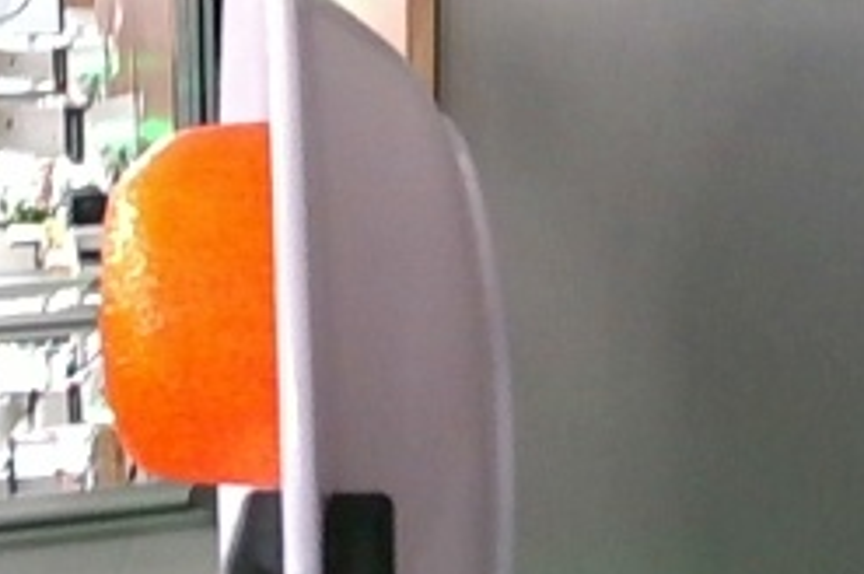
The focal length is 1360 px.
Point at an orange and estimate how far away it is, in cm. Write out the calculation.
Position in the image: (187, 281)
Endpoints: (183, 131), (192, 481)
Size in the image = √((192 - 183)² + (481 - 131)²) = 350 px
True size ≈ 6.0 cm
Distance from the camera = focal length · true size / size in the image = 1360 · 6.0 / 350 = 23.3 cm
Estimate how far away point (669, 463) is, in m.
0.475
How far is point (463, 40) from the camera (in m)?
0.685
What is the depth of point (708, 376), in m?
0.447
